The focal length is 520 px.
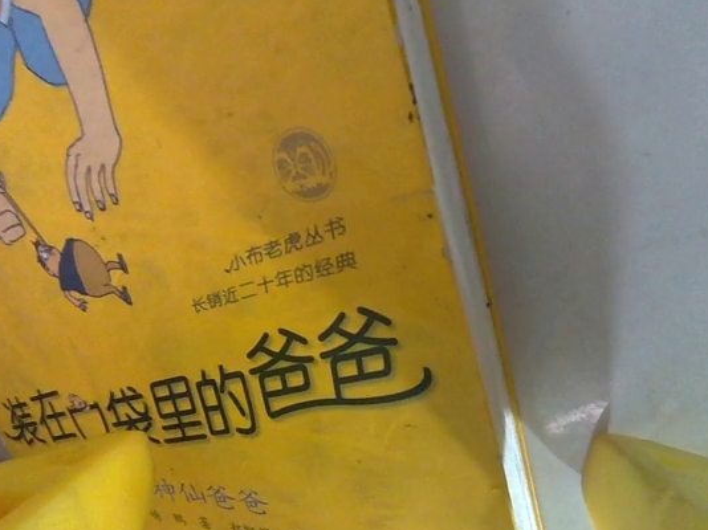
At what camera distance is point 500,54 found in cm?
7.2

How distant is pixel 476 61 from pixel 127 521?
91 millimetres

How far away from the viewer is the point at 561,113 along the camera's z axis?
2.80 inches

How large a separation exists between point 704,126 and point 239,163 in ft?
0.219

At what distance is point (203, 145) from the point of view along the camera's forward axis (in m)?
0.087

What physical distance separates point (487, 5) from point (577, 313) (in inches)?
1.88

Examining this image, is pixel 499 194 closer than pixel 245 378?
Yes

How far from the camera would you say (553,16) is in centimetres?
6.8

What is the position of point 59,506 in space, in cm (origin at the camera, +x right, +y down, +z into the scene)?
(-3.9, 3.2, 6.8)

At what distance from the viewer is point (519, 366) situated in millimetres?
89

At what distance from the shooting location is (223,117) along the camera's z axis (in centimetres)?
8.4

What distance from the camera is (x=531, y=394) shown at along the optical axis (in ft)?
0.297

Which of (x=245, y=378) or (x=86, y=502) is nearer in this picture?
(x=86, y=502)

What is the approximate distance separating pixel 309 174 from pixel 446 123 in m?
0.022

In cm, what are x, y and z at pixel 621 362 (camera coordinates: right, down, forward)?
(4.3, 1.6, 8.2)

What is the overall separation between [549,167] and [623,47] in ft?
0.058

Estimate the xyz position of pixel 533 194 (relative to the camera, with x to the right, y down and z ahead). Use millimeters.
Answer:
(27, -11, 77)

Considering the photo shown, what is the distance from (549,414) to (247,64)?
0.252ft

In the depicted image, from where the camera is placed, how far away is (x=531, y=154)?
75 millimetres

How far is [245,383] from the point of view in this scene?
0.334 feet

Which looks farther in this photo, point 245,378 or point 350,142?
point 245,378
